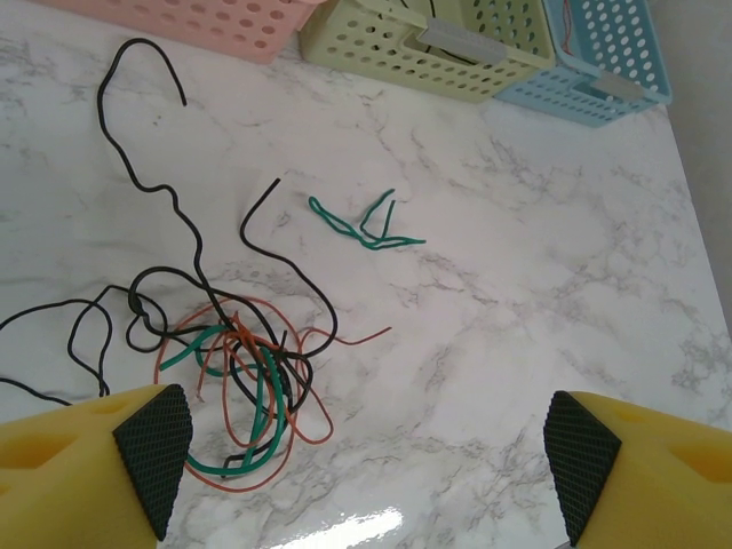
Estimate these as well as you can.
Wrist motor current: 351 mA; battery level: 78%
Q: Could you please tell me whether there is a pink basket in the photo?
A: Yes, there is a pink basket at the top of the photo.
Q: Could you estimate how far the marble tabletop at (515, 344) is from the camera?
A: 394 millimetres
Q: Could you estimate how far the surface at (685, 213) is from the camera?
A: 627 millimetres
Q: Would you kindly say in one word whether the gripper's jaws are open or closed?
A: Open
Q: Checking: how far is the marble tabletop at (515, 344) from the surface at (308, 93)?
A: 273 millimetres
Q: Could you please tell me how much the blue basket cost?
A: I can't tell from the photo.
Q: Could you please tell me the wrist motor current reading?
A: The wrist motor current is 351 mA.
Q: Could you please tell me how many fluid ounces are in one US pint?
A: There are 16 US fluid ounces in one US pint.
